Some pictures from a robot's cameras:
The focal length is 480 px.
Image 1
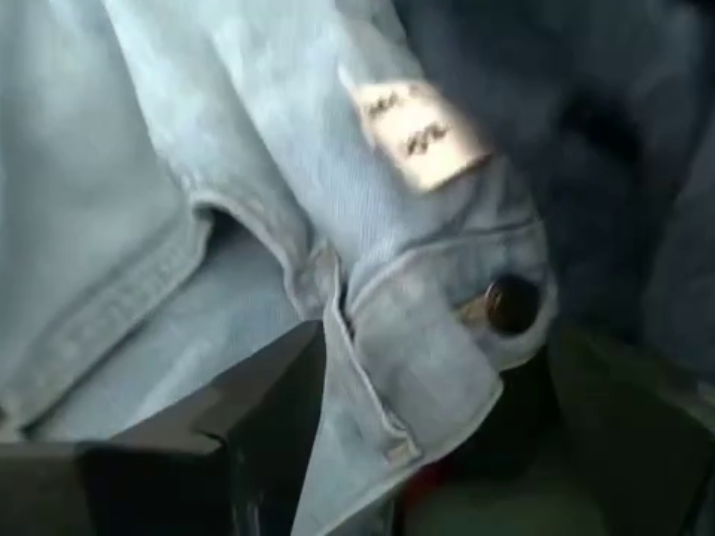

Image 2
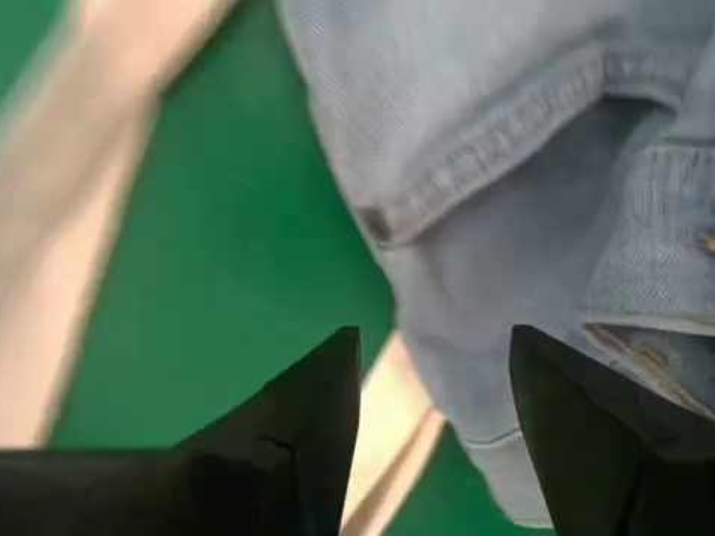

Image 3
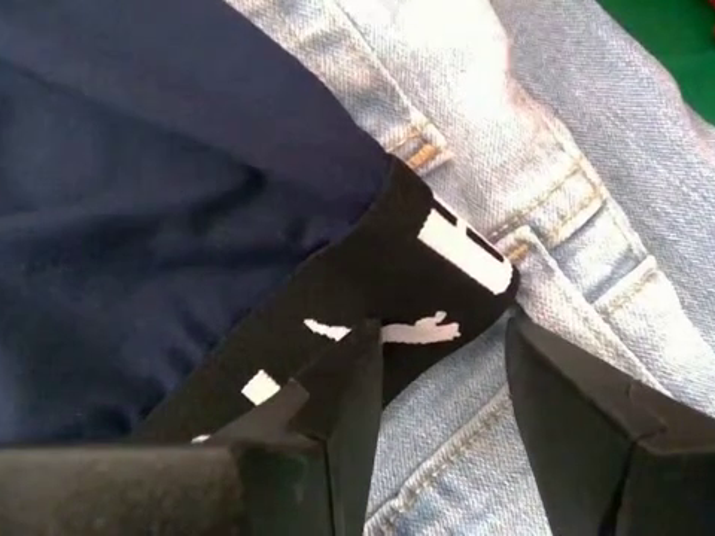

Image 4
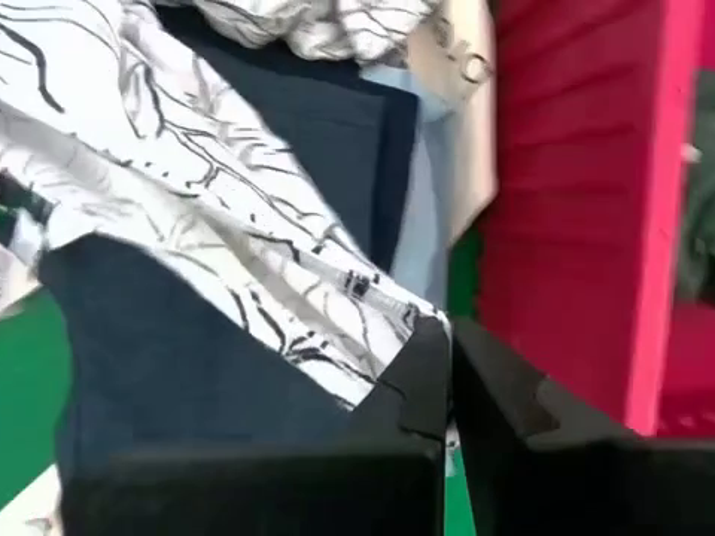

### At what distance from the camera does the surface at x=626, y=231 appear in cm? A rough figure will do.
22 centimeters

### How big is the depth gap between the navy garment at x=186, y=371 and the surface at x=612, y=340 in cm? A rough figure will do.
8 centimeters

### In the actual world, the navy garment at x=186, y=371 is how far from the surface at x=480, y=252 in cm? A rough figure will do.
24 centimeters

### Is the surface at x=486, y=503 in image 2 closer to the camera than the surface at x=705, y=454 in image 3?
no

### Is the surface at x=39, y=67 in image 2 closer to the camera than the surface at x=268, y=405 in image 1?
no

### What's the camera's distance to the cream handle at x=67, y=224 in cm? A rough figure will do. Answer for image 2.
16 centimeters

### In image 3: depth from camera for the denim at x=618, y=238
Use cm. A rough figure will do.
11 centimeters

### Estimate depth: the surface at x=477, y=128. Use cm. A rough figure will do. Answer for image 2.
13 centimeters

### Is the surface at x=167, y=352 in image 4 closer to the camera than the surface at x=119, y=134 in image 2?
no

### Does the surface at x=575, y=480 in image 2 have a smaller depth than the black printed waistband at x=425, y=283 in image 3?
yes

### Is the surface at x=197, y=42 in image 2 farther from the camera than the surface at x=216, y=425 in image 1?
yes

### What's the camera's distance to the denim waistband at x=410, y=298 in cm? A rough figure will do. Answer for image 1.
11 centimeters

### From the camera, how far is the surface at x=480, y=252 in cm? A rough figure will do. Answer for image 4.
40 centimeters

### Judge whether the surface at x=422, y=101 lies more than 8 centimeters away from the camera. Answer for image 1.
yes

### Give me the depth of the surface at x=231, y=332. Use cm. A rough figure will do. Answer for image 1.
14 centimeters

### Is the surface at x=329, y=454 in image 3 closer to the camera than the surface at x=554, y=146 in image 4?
yes

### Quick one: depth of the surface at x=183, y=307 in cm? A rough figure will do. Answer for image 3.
11 centimeters

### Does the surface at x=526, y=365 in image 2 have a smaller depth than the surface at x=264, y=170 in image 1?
yes

